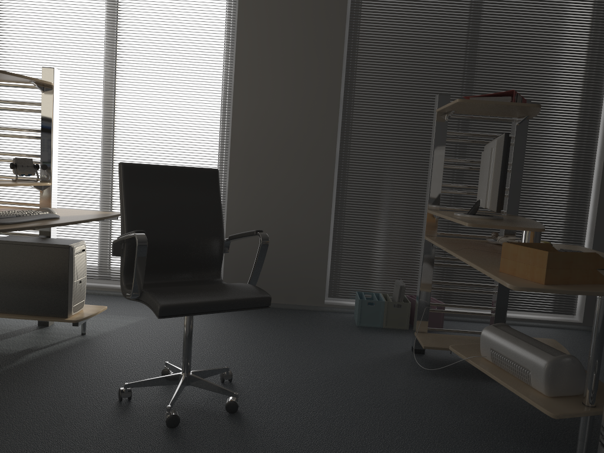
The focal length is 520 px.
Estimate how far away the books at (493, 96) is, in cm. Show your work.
Edge pixels: (463, 96), (526, 101)
Physical size ~ 34.3 cm
Apparent size = sqrt((526 - 463)**2 + (101 - 96)**2) = 63 px
Depth = focal length * physical size / apparent size = 520 * 34.3 / 63 = 283.1 cm
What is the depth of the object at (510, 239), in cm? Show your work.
Edge pixels: (497, 241), (520, 239)
Physical size ~ 13.5 cm
Apparent size = sqrt((520 - 497)**2 + (241 - 239)**2) = 23 px
Depth = focal length * physical size / apparent size = 520 * 13.5 / 23 = 305.2 cm
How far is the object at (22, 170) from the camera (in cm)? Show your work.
Edge pixels: (9, 167), (39, 167)
Physical size ~ 17.5 cm
Apparent size = 39 - 9 = 30 px
Depth = focal length * physical size / apparent size = 520 * 17.5 / 30 = 303.3 cm
